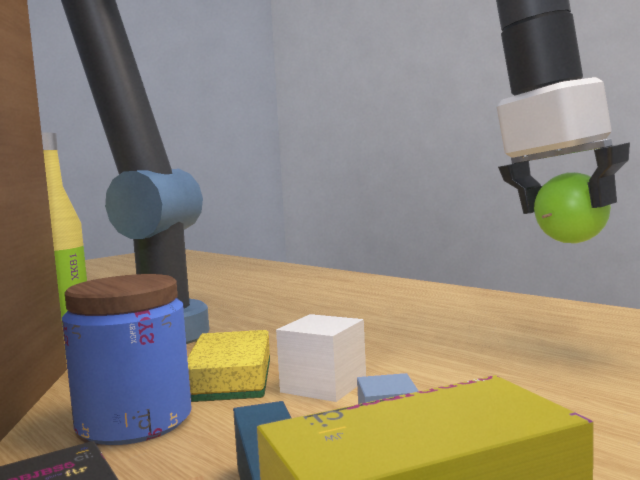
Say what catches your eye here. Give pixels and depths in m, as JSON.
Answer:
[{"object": "sponge", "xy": [229, 366], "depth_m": 0.498}]

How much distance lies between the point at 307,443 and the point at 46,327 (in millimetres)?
386

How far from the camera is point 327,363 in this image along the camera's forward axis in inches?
19.09

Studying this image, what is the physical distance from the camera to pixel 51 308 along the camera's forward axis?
570mm

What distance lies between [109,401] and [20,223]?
18.5cm

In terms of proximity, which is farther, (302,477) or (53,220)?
(53,220)

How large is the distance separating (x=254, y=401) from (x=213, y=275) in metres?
0.610

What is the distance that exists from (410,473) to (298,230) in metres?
3.684

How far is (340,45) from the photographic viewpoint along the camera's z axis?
3.357 meters

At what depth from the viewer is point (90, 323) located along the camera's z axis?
1.361 ft

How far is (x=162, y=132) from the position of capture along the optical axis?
3507 mm

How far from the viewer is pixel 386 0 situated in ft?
9.945

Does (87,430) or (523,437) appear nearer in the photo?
(523,437)

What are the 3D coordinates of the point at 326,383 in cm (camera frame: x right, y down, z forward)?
(0.5, 11.3, 48.8)

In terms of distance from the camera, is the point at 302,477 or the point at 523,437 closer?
the point at 302,477

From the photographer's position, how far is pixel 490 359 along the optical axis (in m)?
0.567

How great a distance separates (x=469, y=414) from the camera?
271 millimetres

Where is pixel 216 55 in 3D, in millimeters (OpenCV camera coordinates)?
(-615, -1097, 3668)
